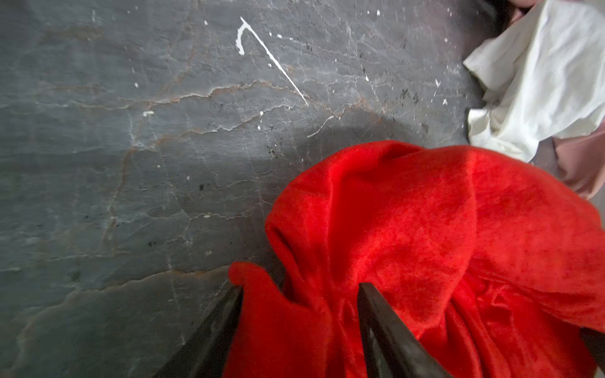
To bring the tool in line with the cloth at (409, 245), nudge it right.
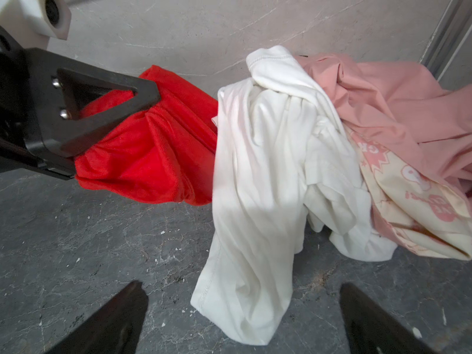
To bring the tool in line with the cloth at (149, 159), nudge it left.
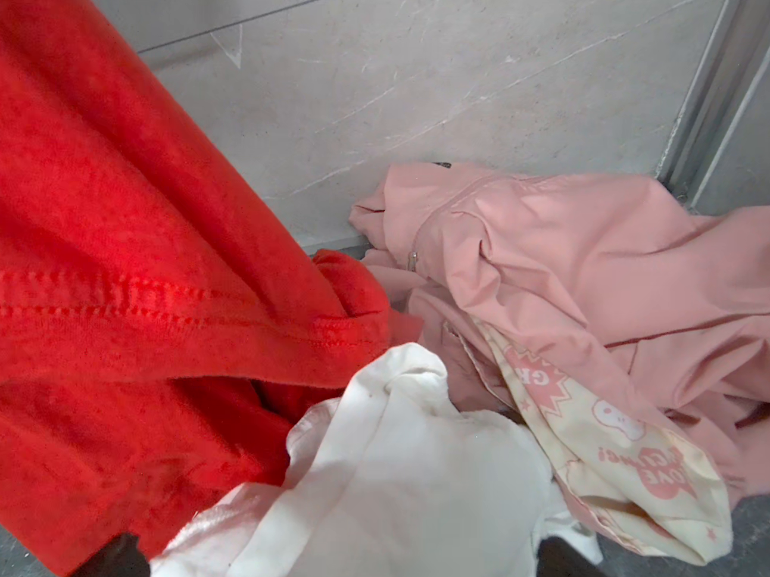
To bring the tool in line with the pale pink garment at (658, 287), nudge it right.
